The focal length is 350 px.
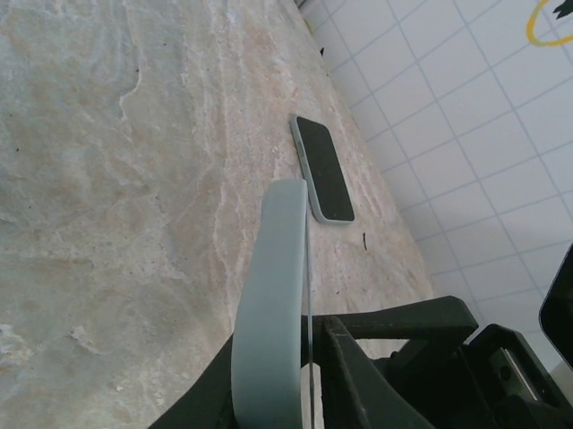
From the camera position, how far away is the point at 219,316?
0.953 feet

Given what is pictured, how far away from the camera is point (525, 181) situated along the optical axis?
1.729 ft

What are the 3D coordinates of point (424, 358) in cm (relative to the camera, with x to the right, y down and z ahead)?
(6.3, 6.4, 15.7)

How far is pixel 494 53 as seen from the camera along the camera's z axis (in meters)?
0.508

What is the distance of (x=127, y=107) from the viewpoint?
0.991 ft

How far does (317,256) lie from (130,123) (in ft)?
0.769

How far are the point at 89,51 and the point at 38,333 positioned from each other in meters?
0.230

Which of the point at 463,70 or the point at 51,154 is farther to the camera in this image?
the point at 463,70

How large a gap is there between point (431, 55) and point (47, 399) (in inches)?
24.84

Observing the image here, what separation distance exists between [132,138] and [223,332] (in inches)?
7.09

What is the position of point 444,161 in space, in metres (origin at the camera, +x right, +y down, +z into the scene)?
(0.268, -0.093, 0.589)

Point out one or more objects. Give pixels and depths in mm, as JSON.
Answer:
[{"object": "phone case", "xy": [269, 296], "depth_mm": 66}]

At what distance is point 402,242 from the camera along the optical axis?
0.553 m

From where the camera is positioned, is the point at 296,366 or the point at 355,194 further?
the point at 355,194

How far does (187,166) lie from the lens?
0.323 meters

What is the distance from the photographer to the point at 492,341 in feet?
0.516

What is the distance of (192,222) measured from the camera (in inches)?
12.03

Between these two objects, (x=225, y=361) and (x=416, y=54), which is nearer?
(x=225, y=361)
